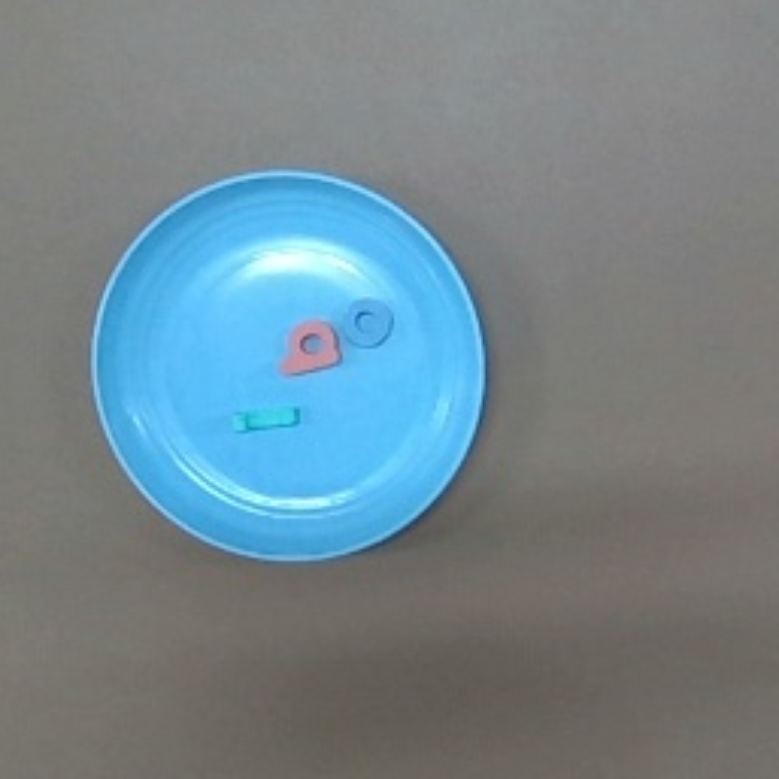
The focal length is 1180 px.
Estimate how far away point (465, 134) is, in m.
0.599
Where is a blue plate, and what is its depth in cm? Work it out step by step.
Location: (268, 274)
Opposite edges: (92, 366), (483, 366)
Size in pixels = 483 - 92 = 391 px
Physical size ≈ 19.7 cm
Depth = focal length · physical size / size in pixels = 1180 · 19.7 / 391 = 59.5 cm
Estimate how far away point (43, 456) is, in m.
0.624
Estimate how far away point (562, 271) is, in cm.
60.8
